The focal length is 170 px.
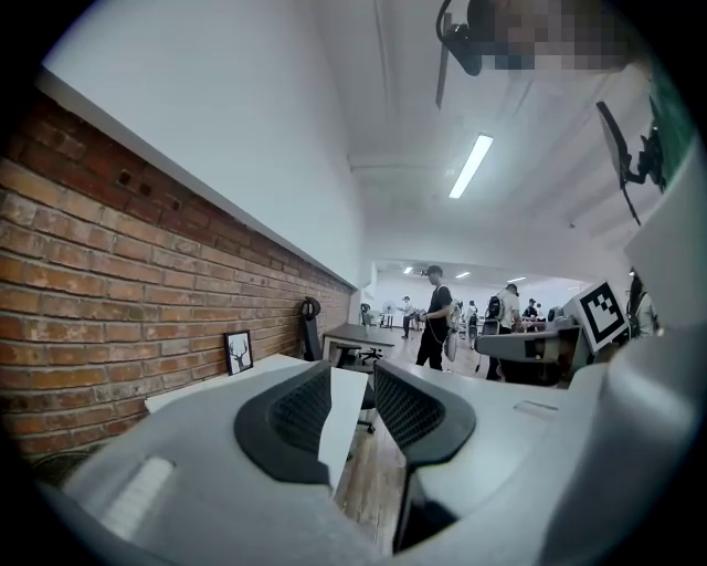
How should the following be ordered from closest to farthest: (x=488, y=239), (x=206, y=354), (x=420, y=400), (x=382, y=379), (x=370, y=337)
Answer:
(x=420, y=400), (x=382, y=379), (x=206, y=354), (x=370, y=337), (x=488, y=239)

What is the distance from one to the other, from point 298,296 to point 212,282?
0.74 m

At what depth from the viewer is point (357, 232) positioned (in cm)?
269.0

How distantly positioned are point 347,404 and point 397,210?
139.16 inches

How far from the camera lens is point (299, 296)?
129.4cm

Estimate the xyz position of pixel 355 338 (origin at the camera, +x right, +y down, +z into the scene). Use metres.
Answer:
(0.043, 0.662, 1.830)

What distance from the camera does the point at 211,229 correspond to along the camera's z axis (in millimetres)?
523

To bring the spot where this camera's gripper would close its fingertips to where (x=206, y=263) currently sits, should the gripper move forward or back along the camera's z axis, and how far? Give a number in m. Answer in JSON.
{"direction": "forward", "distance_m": 0.408}

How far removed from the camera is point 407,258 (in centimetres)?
320.4

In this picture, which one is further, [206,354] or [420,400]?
[206,354]

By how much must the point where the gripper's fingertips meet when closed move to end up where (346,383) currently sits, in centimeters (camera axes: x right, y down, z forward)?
(-3.3, 46.1, 64.8)

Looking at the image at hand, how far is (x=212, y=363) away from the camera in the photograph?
537 millimetres

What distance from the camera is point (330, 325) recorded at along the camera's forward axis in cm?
214.8

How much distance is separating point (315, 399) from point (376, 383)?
4.0 cm

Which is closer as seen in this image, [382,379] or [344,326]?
[382,379]

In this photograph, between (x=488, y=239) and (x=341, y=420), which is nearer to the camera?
(x=341, y=420)

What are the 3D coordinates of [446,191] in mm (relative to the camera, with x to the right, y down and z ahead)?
(1636, -1526, 2430)

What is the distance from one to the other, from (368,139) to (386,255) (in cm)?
207.2

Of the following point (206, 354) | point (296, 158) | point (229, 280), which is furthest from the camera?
point (296, 158)

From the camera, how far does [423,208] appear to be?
3.05 metres

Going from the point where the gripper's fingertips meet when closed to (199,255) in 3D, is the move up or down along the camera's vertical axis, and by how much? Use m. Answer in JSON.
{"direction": "up", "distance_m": 0.145}

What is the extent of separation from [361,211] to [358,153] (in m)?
1.16

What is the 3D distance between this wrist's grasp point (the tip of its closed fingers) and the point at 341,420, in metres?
0.56

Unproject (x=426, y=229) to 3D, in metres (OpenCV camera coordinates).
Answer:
(1.557, -1.058, 3.180)

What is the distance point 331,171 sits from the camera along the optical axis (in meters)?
1.32

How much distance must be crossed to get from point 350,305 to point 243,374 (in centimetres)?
271.5

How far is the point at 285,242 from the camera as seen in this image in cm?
86.9
